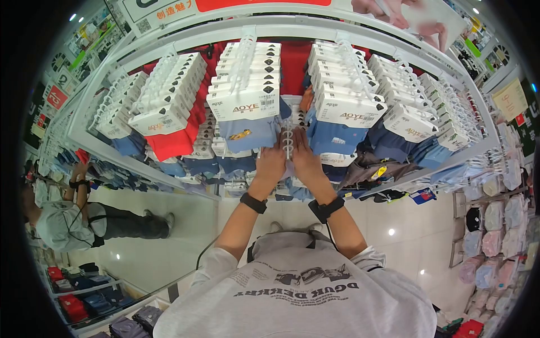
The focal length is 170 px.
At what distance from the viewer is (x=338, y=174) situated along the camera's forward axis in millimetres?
605

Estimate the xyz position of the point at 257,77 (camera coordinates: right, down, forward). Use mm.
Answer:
(-46, -169, 261)

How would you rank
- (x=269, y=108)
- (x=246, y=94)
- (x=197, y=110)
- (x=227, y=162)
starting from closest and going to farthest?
(x=246, y=94) < (x=269, y=108) < (x=197, y=110) < (x=227, y=162)

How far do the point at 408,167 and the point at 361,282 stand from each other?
59.4cm

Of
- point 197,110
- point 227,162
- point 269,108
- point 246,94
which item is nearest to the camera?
point 246,94

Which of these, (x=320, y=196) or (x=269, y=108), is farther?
(x=320, y=196)

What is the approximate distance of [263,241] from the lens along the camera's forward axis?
0.566 metres

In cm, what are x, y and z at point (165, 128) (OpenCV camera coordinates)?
(-23.9, -9.6, 28.1)

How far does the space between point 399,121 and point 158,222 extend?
172.9 centimetres

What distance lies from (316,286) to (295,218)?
3.894ft

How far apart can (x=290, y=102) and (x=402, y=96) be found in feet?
1.096

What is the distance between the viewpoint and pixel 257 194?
1.355 ft

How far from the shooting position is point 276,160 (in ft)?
1.463

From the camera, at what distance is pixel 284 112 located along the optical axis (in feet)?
1.404

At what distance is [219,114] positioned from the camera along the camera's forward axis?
283 mm

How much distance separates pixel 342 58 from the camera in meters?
0.289

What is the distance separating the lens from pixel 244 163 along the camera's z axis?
1.927ft

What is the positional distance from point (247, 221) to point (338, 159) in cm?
32.0

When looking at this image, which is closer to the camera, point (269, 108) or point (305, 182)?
point (269, 108)

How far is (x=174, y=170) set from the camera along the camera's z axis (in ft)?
1.922

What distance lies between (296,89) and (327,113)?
276mm

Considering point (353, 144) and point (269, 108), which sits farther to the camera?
point (353, 144)

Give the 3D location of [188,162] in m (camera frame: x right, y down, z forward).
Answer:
(-0.347, -0.049, 0.558)
